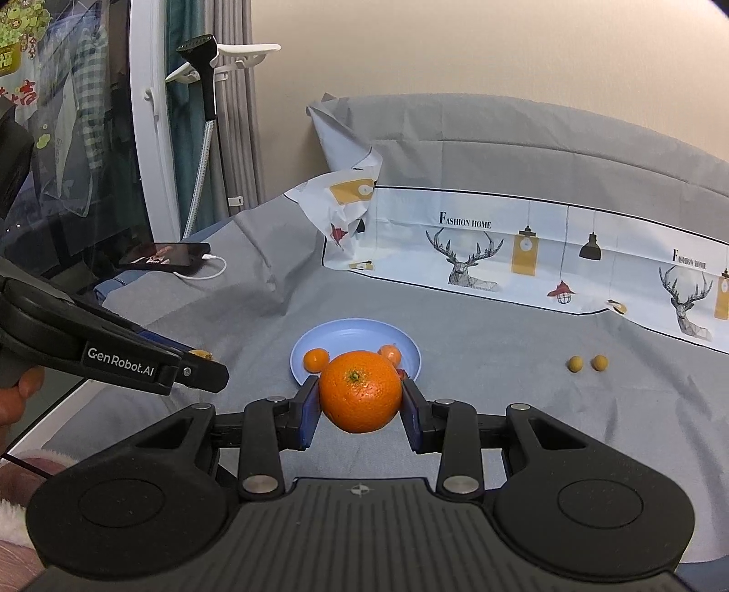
Give the 3D distance separating pixel 157,201 and pixel 507,423.
[A] 615 millimeters [B] 2617 millimeters [C] 5398 millimeters [D] 1269 millimeters
D

Give the 3D distance separating pixel 226,389 and pixel 214,351.
[A] 94 millimeters [B] 256 millimeters [C] 57 millimeters [D] 155 millimeters
C

Give the 3D distance separating pixel 292,541 and pixel 596,543.
[A] 49 millimeters [B] 101 millimeters [C] 210 millimeters
A

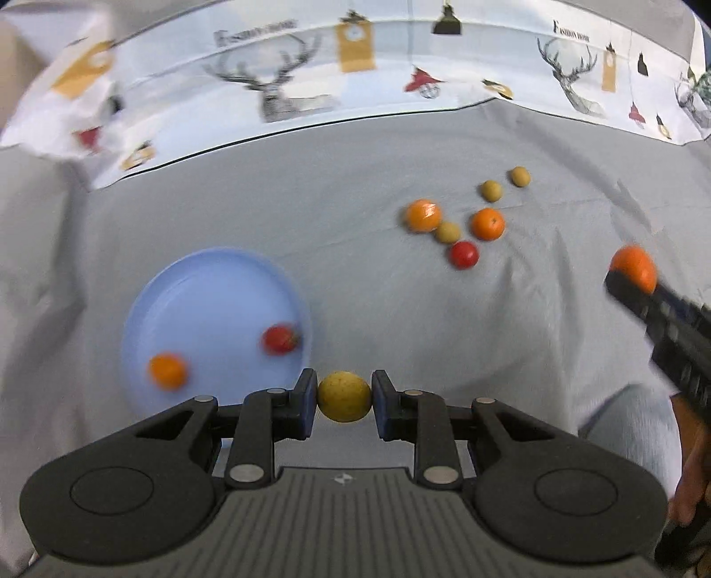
Give the 3D distance separating pixel 161,118 and pixel 221,33.
[A] 46 millimeters [B] 89 millimeters [C] 170 millimeters [D] 24 millimeters
C

Give the 3D distance separating pixel 415,174 and pixel 311,303.
[A] 131 millimeters [B] 202 millimeters
B

Give the 3D distance separating pixel 283,310 and pixel 399,196.
[A] 90 millimeters [B] 22 millimeters [C] 185 millimeters [D] 44 millimeters
C

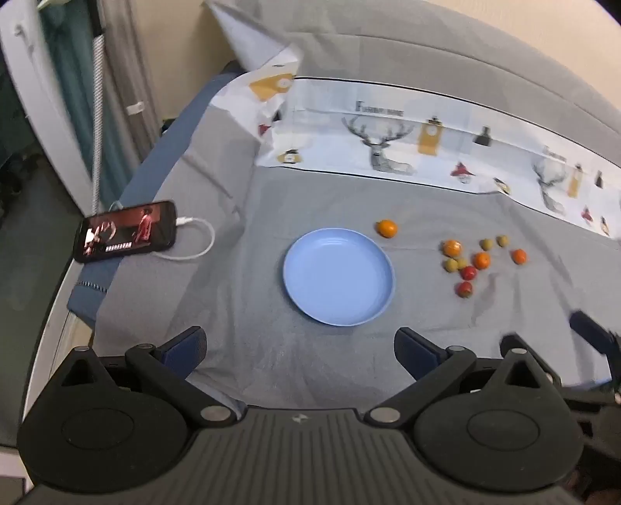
Give the 3D distance separating pixel 531,330 and pixel 237,92.
[A] 502 millimeters [B] 208 millimeters [C] 780 millimeters [D] 324 millimeters
C

Give the 3D distance separating pixel 207,458 and pixel 225,378.
[A] 237 millimeters [B] 358 millimeters
B

Give the 3D distance separating pixel 492,364 and pixel 342,396.
[A] 146 millimeters [B] 226 millimeters [C] 350 millimeters [D] 541 millimeters
C

